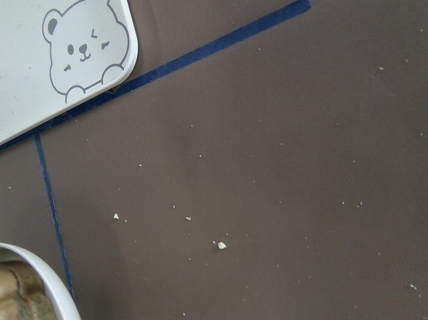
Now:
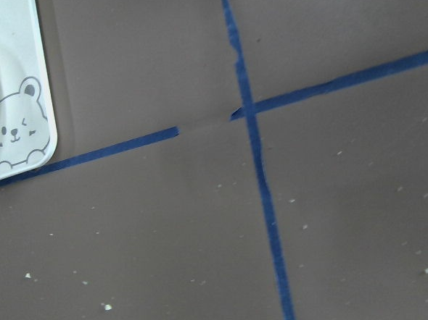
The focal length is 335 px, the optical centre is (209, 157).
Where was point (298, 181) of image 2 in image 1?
out of view
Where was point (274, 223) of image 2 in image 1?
out of view
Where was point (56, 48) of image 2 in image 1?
out of view
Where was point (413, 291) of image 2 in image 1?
out of view
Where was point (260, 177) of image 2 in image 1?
out of view
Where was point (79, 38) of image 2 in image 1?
out of view
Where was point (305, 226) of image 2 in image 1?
out of view
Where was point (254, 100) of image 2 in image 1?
out of view
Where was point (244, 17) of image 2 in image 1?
out of view
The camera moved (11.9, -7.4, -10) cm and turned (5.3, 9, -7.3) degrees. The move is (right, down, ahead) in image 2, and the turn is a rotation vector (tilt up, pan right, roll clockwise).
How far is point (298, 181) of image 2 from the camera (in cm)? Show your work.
Same point in image 1: out of view, so can't triangulate
Depth ≈ 29.7 cm
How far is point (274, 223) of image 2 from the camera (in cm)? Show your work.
Same point in image 1: out of view, so can't triangulate
Depth ≈ 30.2 cm
